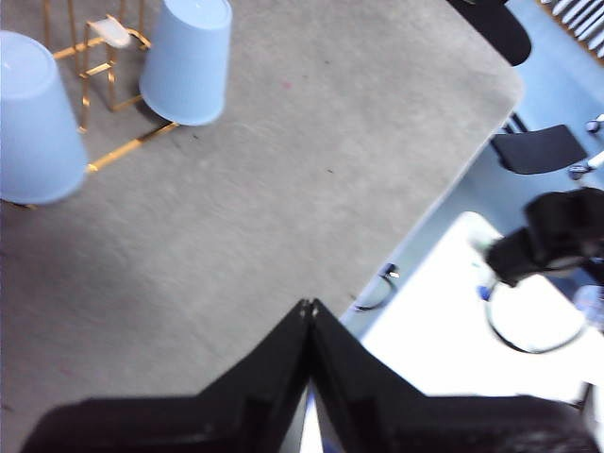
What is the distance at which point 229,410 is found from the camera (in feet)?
0.181

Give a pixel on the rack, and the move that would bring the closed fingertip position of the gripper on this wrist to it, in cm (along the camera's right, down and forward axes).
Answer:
[127,150], offset (-18.7, -10.6, 31.3)

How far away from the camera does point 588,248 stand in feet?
1.498

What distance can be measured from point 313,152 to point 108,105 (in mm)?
239

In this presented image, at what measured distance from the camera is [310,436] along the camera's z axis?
0.389 meters

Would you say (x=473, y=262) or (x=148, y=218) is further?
(x=473, y=262)

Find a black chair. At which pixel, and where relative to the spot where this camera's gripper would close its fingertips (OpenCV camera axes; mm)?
(540, 147), offset (743, -282, 1252)

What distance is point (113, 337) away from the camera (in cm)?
36.8

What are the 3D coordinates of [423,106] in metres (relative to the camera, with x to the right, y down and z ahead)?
(0.179, -0.190, 0.673)

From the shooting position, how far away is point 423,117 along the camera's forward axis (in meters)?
0.661

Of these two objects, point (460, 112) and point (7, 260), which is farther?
point (460, 112)

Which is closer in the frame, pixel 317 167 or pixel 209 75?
pixel 209 75

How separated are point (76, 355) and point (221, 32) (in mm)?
296

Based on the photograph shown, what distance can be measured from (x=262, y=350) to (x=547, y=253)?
1.546 feet

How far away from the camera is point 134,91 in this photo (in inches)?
18.86

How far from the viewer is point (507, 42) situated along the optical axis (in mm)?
1611

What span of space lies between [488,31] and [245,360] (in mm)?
1814

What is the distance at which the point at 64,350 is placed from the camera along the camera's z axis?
1.151 feet

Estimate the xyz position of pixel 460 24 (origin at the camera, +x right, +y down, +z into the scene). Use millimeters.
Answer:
(290, -390, 827)
